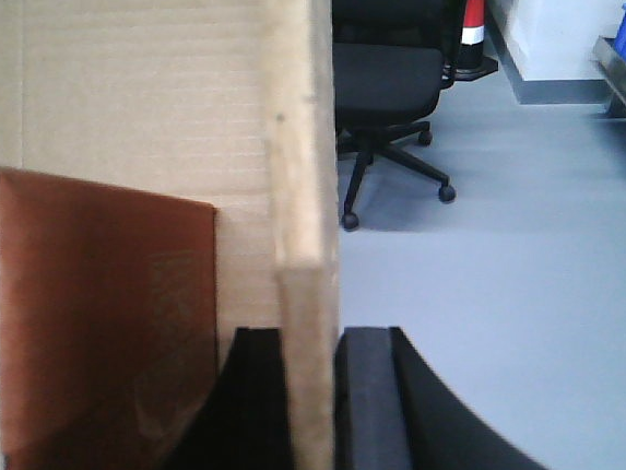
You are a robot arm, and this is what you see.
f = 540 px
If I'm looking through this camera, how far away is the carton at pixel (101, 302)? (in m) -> ~0.160 m.
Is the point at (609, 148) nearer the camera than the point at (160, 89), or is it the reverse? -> The point at (160, 89).
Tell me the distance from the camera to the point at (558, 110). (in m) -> ~2.146 m.
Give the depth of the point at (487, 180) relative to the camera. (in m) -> ~1.845 m.
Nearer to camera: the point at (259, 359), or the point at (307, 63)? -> The point at (307, 63).
